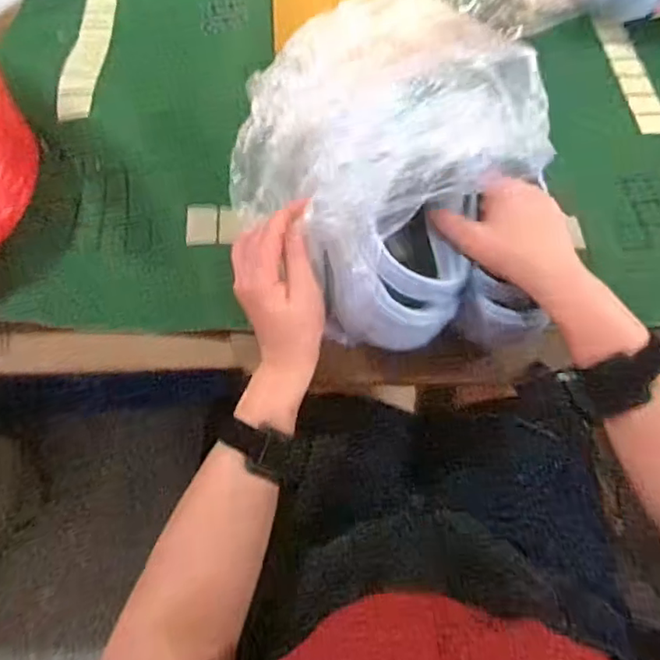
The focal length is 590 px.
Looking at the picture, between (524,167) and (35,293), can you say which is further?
(35,293)

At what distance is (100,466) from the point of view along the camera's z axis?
1.157m

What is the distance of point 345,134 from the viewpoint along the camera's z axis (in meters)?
0.480

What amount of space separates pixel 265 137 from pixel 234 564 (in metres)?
0.352

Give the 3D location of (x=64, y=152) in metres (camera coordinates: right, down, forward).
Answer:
(-0.287, -0.192, 0.594)

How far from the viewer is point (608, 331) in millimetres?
432

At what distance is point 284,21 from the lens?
0.703 metres

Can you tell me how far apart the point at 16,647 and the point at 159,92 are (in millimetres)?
972

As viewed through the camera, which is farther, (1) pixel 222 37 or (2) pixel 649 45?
(2) pixel 649 45

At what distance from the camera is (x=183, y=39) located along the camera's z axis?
680mm

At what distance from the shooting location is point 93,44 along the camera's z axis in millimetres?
657

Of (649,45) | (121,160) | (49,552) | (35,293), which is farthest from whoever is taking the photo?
(49,552)

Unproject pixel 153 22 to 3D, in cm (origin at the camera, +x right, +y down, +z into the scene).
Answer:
(-22.6, -39.3, 69.0)

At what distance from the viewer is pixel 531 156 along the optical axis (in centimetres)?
46.3

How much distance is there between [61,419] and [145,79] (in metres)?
0.721

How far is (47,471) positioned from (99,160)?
72.5 cm

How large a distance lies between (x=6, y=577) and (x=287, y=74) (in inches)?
39.41

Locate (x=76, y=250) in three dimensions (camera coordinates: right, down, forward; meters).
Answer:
(-0.252, -0.080, 0.562)

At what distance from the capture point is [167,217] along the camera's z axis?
579 millimetres

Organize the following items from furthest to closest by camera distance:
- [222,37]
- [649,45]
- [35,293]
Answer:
[649,45]
[222,37]
[35,293]

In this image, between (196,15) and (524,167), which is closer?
(524,167)

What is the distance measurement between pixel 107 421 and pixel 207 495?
80.4 centimetres

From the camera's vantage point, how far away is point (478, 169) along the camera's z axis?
45.8 cm
